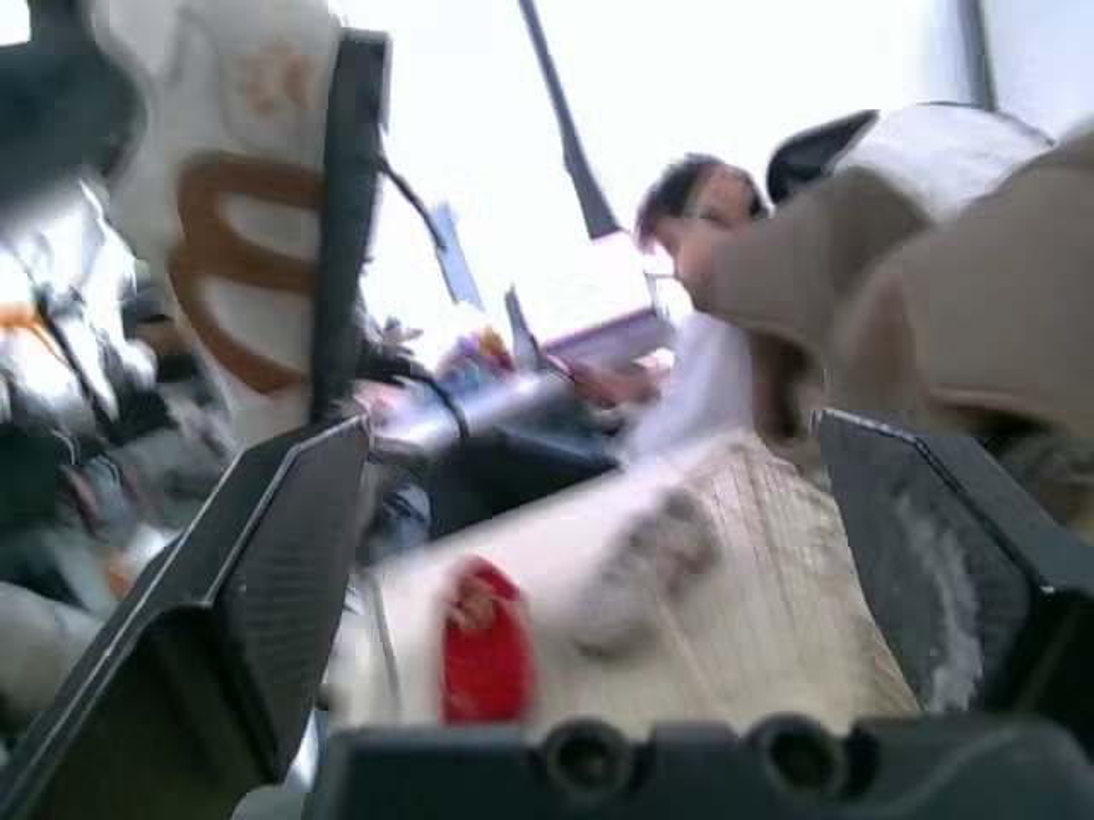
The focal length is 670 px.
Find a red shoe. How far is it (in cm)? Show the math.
Location: (488, 665)
Endpoints: (443, 640), (529, 640)
Span in pixels = 529 - 443 = 86 px
Actual span ≈ 6.6 cm
Depth = focal length × actual span / span in pixels = 670 × 6.6 / 86 = 51.4 cm
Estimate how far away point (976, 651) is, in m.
0.065
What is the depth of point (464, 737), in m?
0.051
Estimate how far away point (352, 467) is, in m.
0.097
